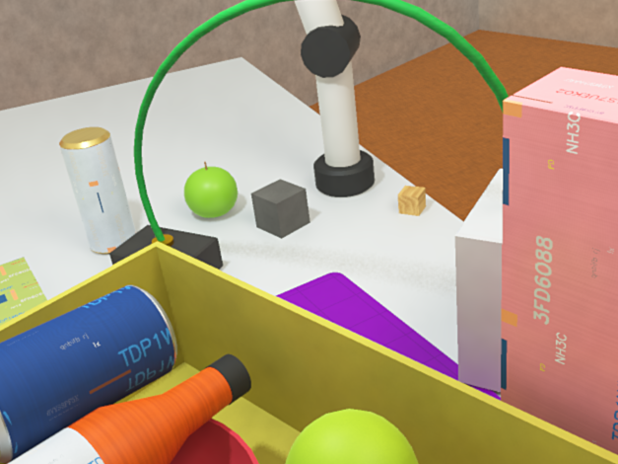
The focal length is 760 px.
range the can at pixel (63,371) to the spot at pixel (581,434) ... 11.7 in.
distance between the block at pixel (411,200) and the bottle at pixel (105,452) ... 19.3 in.
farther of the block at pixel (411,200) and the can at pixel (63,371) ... The block.
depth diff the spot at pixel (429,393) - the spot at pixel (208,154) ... -24.6 in.
